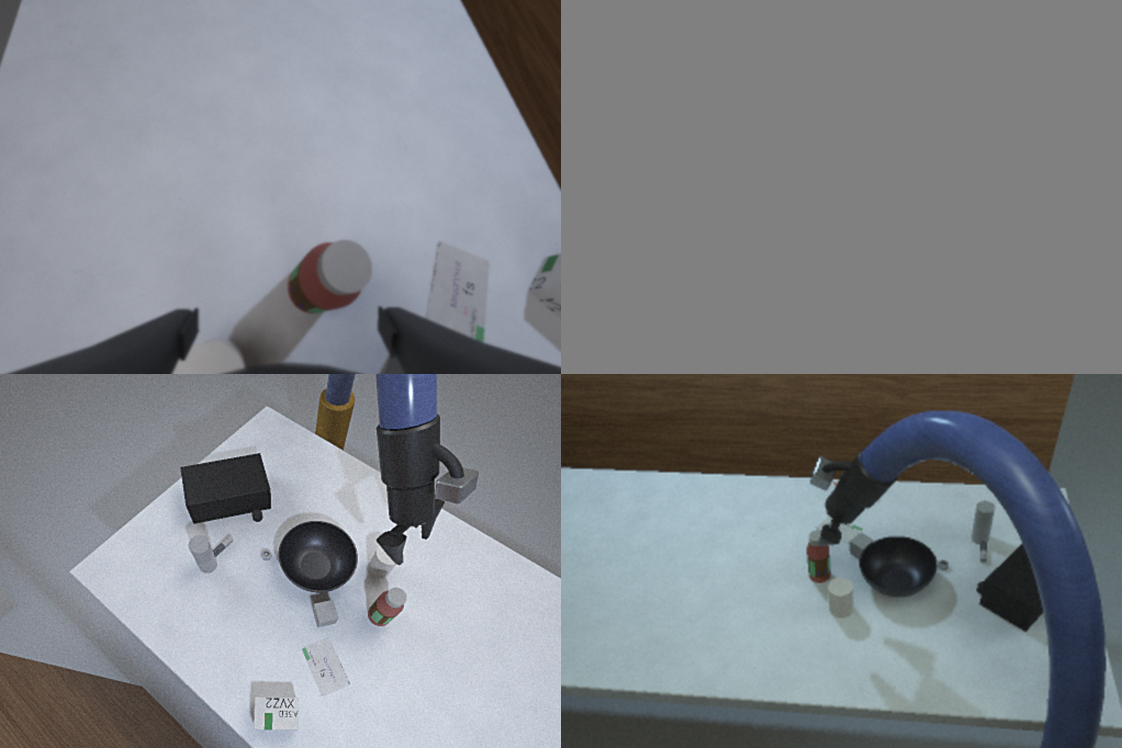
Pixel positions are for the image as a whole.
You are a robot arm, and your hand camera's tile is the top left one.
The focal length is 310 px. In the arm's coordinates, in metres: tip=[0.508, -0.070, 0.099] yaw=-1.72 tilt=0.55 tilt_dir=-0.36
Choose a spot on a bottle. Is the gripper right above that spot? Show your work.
Bottle: at (330, 273)
Where the gripper would land: (262, 323)
Gap right in the picture ≈ 0.032 m
Gap up in the picture ≈ 0.024 m
Picture right, in the arm's axes = (cos(yaw), sin(yaw)) = (cos(-1.72), sin(-1.72)) = (-0.149, -0.989)
Picture up, in the arm's axes = (-sin(yaw), cos(yaw)) = (0.989, -0.149)
Move = gap right × picture right + gap up × picture up = 0.032 × (-0.149, -0.989) + 0.024 × (0.989, -0.149) = (0.019, -0.035) m
Goal = tip + move = (0.508, -0.070) + (0.019, -0.035) = (0.527, -0.105) m
Length of the move = √(0.019² + (-0.035)²) = 0.040 m
Lined up (within 0.02 m)? 0.040 ≥ 0.02, so no
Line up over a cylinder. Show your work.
Cylinder: at (204, 365)
Where the gripper would land: (262, 323)
Gap right in the picture ≈ -0.036 m
Gap up in the picture ≈ -0.023 m
Picture right, in the arm's axes = (cos(yaw), sin(yaw)) = (cos(-1.72), sin(-1.72)) = (-0.149, -0.989)
Picture up, in the arm's axes = (-sin(yaw), cos(yaw)) = (0.989, -0.149)
Move = gap right × picture right + gap up × picture up = -0.036 × (-0.149, -0.989) + (-0.023) × (0.989, -0.149) = (-0.017, 0.039) m
Goal = tip + move = (0.508, -0.070) + (-0.017, 0.039) = (0.491, -0.031) m
Length of the move = √((-0.017)² + 0.039²) = 0.043 m
Already lined up (within 0.02 m)? 0.043 ≥ 0.02, so no
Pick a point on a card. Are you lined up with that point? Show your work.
Card: at (459, 291)
Where the gripper would land: (262, 323)
Gap right in the picture ≈ 0.183 m
Gap up in the picture ≈ 0.027 m
Picture right, in the arm's axes = (cos(yaw), sin(yaw)) = (cos(-1.72), sin(-1.72)) = (-0.149, -0.989)
Picture up, in the arm's axes = (-sin(yaw), cos(yaw)) = (0.989, -0.149)
Move = gap right × picture right + gap up × picture up = 0.183 × (-0.149, -0.989) + 0.027 × (0.989, -0.149) = (-0.001, -0.185) m
Goal = tip + move = (0.508, -0.070) + (-0.001, -0.185) = (0.507, -0.255) m
Length of the move = √((-0.001)² + (-0.185)²) = 0.185 m
Lined up (within 0.02 m)? 0.185 ≥ 0.02, so no
